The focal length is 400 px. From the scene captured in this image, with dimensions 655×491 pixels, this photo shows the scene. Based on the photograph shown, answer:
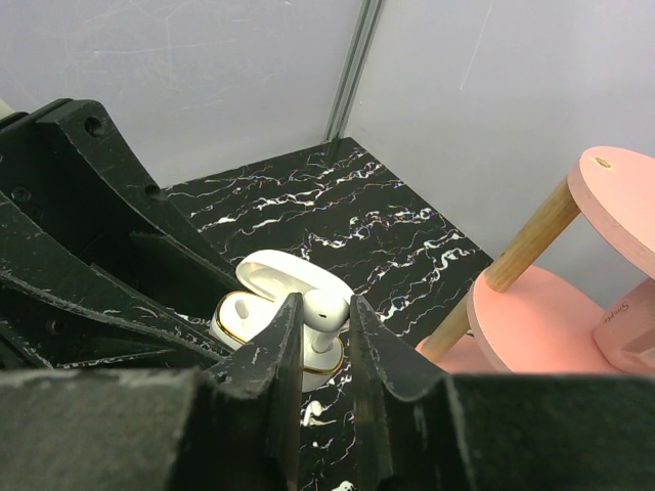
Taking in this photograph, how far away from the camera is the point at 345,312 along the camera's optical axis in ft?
0.463

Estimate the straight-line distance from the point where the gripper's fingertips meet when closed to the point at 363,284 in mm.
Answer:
505

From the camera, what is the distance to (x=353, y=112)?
91.2 cm

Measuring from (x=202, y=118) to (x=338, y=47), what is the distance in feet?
0.998

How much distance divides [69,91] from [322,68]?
0.452 m

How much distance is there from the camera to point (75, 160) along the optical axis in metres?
0.147

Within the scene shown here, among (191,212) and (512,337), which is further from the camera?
(191,212)

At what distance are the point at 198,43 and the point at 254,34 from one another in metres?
0.099

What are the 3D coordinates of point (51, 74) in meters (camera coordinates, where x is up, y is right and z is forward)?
(0.223, -0.354, 0.502)

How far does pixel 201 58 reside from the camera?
61.7cm

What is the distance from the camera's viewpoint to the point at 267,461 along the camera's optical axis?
6.4cm

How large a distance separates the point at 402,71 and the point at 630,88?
0.383 meters

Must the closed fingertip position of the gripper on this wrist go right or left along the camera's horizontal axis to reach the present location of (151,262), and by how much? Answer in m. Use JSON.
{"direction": "left", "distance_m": 0.076}

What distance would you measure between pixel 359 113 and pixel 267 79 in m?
0.250

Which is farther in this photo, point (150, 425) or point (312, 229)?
point (312, 229)

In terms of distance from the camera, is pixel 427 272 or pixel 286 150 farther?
pixel 286 150

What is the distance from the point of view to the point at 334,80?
0.839m

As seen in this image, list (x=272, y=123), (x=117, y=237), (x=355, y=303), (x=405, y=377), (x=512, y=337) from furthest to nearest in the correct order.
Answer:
(x=272, y=123) > (x=512, y=337) > (x=117, y=237) > (x=355, y=303) > (x=405, y=377)

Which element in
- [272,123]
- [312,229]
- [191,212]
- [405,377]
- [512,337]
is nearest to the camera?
[405,377]

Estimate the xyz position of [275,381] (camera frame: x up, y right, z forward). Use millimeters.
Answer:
(-24, -10, 73)

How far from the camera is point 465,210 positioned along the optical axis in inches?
31.28

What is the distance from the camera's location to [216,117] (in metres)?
0.711

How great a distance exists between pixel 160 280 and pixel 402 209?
680 mm

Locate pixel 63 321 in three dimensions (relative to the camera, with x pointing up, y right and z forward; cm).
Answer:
(-2.7, -10.0, 14.9)

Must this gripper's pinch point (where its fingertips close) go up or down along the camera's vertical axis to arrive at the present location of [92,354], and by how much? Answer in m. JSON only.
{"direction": "down", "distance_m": 0.021}

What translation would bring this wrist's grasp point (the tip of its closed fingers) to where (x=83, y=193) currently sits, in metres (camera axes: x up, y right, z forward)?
(0.042, -0.097, 0.009)

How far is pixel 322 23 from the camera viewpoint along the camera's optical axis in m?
0.716
